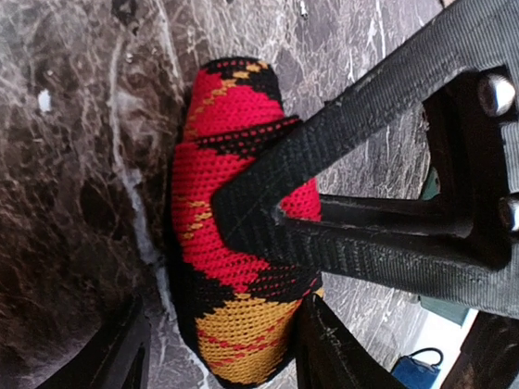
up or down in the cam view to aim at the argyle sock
Looks like up.

